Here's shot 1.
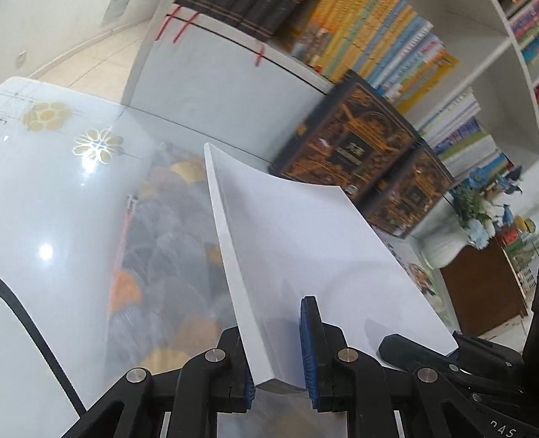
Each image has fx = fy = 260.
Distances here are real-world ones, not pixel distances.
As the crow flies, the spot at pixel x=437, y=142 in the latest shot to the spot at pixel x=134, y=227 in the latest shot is 668 mm.
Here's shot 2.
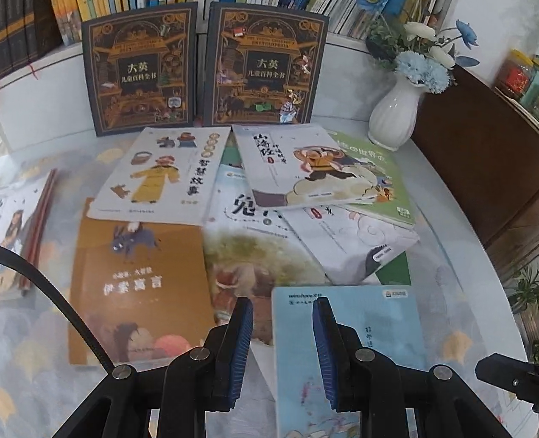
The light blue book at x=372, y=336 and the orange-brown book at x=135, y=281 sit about 253 mm from each other.
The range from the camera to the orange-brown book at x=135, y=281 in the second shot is 242 mm.
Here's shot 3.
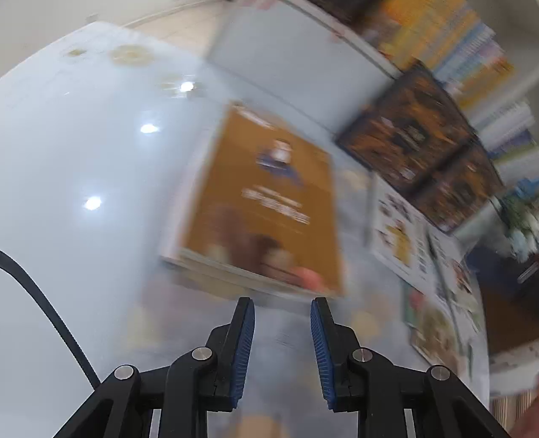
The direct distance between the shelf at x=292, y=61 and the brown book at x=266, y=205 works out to 306 mm.
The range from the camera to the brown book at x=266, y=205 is 252 mm.
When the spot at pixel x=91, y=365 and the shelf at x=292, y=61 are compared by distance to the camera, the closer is the spot at pixel x=91, y=365.
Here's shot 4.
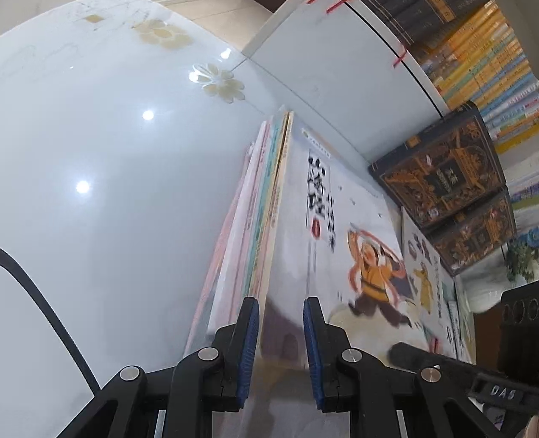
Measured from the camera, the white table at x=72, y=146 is 144 mm away.
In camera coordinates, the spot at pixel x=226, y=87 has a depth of 285 mm.
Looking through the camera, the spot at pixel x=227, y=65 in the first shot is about 346 mm away.
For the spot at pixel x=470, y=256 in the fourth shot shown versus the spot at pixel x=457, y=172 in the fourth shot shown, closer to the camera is the spot at pixel x=457, y=172 in the fourth shot shown.
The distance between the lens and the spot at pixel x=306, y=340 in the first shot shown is 90 mm.
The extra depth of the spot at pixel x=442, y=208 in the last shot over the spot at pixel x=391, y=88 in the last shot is 105 mm.
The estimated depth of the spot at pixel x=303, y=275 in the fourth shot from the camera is 158 mm.
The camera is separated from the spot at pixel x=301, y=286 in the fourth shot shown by 152 mm.
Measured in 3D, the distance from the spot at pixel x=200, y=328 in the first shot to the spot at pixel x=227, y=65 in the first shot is 359 mm.
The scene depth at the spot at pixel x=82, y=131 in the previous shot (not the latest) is 222 mm.
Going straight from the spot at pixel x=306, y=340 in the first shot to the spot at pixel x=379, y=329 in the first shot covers 86 mm.
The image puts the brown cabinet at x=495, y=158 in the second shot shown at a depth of 340 mm.
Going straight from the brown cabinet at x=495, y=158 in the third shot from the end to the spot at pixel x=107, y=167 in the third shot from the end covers 686 mm.
